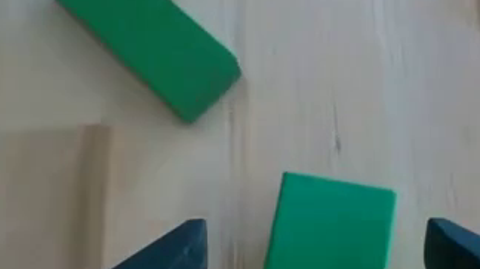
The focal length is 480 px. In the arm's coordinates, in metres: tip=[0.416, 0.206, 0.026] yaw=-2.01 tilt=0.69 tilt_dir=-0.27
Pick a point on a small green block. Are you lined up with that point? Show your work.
Small green block: at (326, 256)
Spot straight below the gripper: (325, 245)
Gap right in the picture ≈ 0.001 m
Gap up in the picture ≈ -0.003 m
Picture right, in the arm's axes = (cos(yaw), sin(yaw)) = (cos(-2.01), sin(-2.01)) = (-0.425, -0.905)
Picture up, in the arm's axes = (-sin(yaw), cos(yaw)) = (0.905, -0.425)
Move = gap right · picture right + gap up · picture up = 0.001 · (-0.425, -0.905) + (-0.003) · (0.905, -0.425) = (-0.003, 0.000) m
Goal = tip + move = (0.416, 0.206) + (-0.003, 0.000) = (0.413, 0.206) m
Length of the move = √((-0.003)² + 0.000²) = 0.003 m
Lined up (within 0.02 m)? 0.003 < 0.02, so yes
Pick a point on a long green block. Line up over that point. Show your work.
Long green block: at (138, 5)
Spot straight below the gripper: (325, 245)
Gap right in the picture ≈ -0.057 m
Gap up in the picture ≈ 0.077 m
Picture right, in the arm's axes = (cos(yaw), sin(yaw)) = (cos(-2.01), sin(-2.01)) = (-0.425, -0.905)
Picture up, in the arm's axes = (-sin(yaw), cos(yaw)) = (0.905, -0.425)
Move = gap right · picture right + gap up · picture up = -0.057 · (-0.425, -0.905) + 0.077 · (0.905, -0.425) = (0.094, 0.019) m
Goal = tip + move = (0.416, 0.206) + (0.094, 0.019) = (0.510, 0.225) m
Length of the move = √(0.094² + 0.019²) = 0.096 m
Lined up before the move (within 0.02 m)? 0.096 ≥ 0.02, so no
